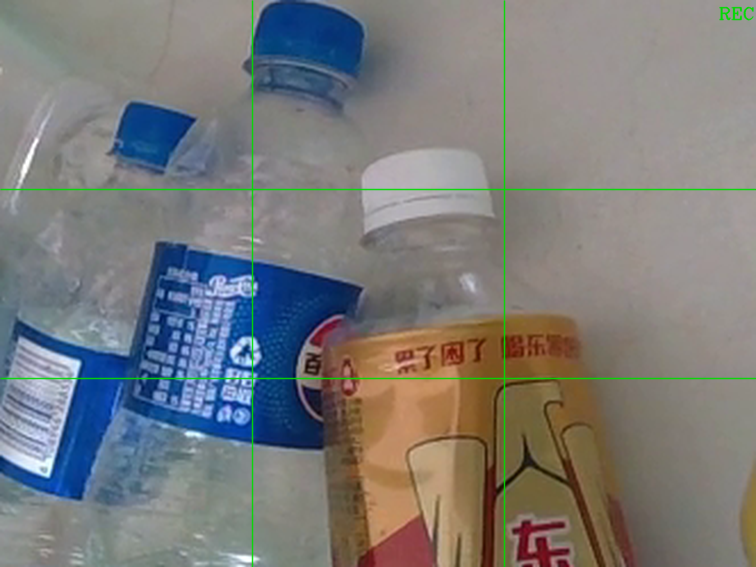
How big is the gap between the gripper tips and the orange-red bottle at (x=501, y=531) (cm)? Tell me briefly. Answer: 8.6 cm in a straight line.
